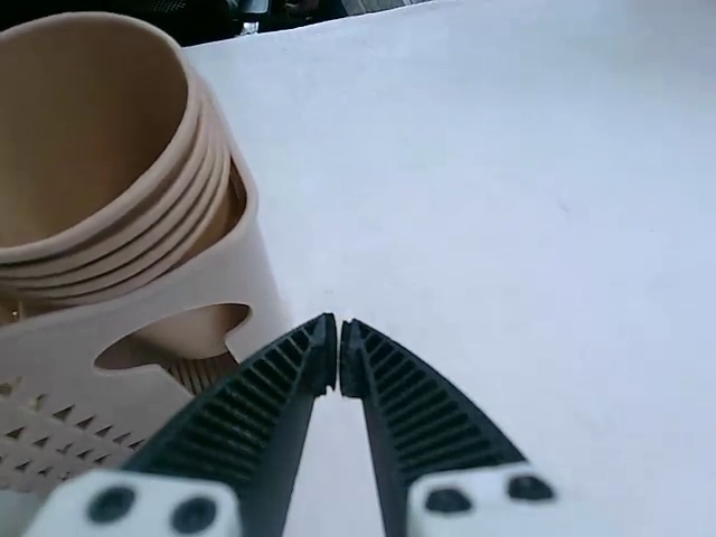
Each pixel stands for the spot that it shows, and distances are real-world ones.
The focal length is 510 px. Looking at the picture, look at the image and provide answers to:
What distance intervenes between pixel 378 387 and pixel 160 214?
0.063 m

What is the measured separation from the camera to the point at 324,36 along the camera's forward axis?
42.3 cm

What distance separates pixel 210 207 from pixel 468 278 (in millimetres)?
203

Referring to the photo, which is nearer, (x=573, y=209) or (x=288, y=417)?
(x=288, y=417)

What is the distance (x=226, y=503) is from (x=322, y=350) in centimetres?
5.8

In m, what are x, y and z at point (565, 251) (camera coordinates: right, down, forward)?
(0.130, -0.005, 0.310)

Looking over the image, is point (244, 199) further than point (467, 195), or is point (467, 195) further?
point (467, 195)

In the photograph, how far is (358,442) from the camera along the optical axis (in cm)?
25.8

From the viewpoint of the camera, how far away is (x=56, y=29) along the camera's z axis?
0.127 m

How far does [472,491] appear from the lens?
0.248ft

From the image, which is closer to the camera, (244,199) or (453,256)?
(244,199)

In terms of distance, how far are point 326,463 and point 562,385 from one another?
0.129 metres

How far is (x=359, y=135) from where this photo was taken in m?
0.365

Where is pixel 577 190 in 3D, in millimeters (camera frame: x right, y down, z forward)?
(148, -45, 333)

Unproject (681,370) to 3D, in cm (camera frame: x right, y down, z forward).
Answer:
(17.5, 5.9, 27.0)

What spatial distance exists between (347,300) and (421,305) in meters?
0.043

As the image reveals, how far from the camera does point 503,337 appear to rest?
0.283 meters

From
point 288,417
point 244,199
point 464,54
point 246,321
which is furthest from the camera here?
point 464,54

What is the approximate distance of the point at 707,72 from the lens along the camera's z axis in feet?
1.265

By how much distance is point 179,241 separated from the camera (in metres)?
0.127

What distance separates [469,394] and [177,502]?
0.711 feet

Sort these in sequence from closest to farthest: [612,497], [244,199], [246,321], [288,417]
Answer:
1. [288,417]
2. [244,199]
3. [246,321]
4. [612,497]

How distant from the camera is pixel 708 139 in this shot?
1.153 ft
